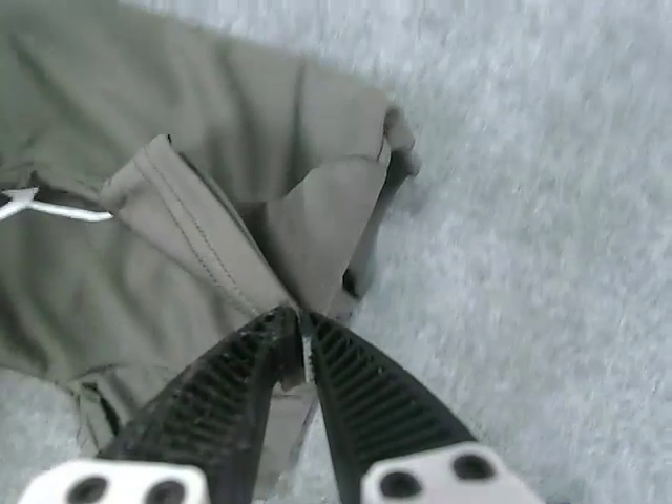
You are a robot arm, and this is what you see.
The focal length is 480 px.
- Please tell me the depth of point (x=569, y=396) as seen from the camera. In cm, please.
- 29.0 cm
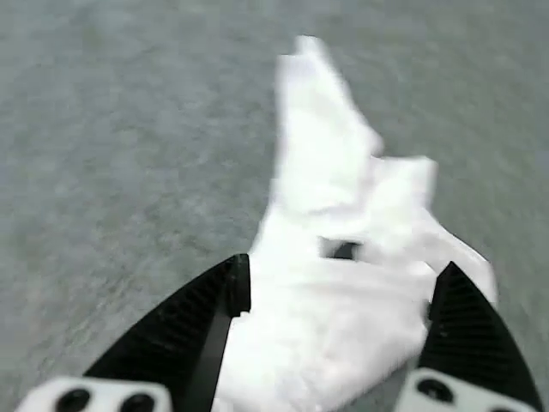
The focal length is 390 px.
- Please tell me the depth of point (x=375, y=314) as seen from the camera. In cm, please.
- 26.1 cm
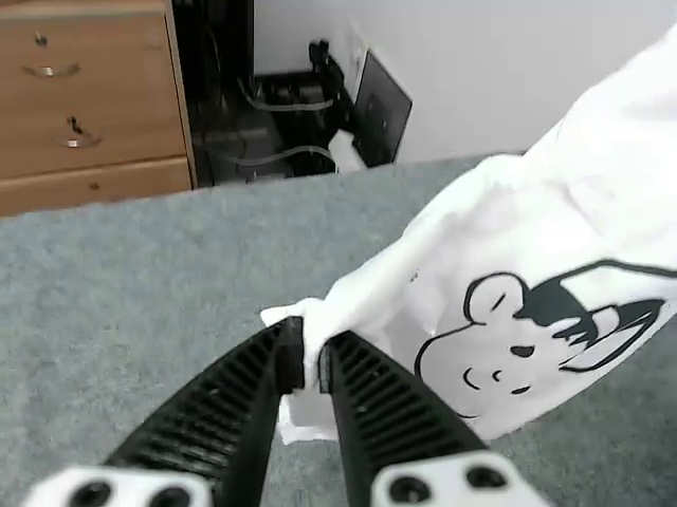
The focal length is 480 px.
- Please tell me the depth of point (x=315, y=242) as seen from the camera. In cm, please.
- 55.5 cm
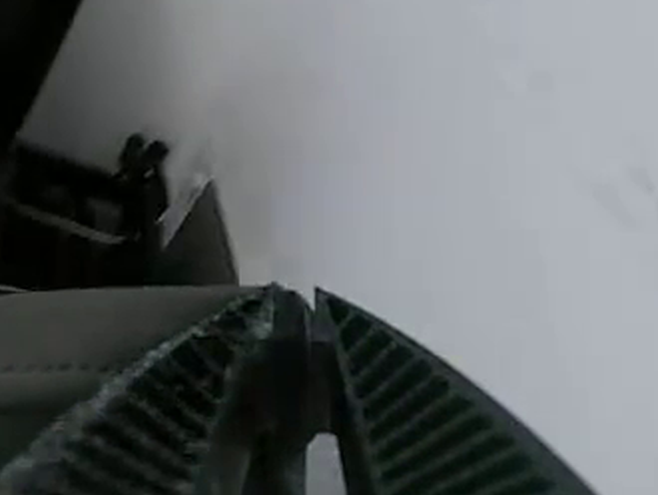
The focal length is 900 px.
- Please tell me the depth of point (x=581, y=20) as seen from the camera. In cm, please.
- 62.3 cm
